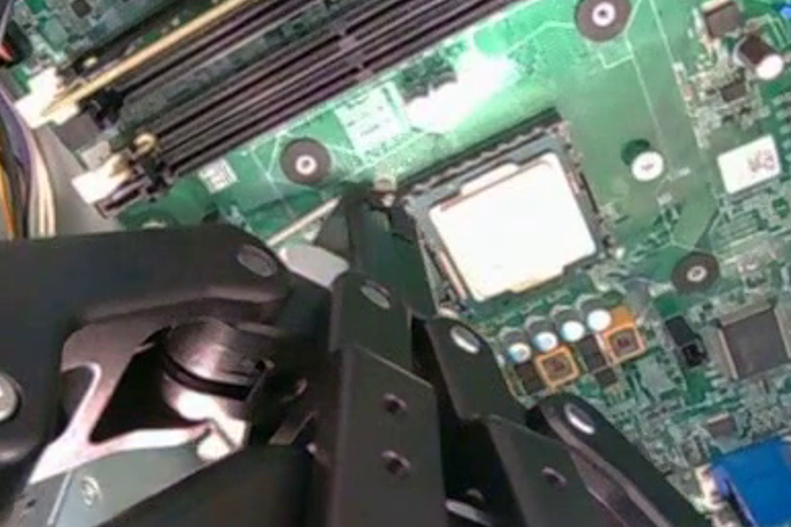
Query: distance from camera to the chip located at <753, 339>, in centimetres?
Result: 22.2 centimetres.
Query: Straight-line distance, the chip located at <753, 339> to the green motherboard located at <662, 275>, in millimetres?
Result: 34 millimetres.
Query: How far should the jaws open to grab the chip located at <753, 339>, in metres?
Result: 0.016 metres.
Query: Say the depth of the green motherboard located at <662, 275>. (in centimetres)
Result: 21.5 centimetres.
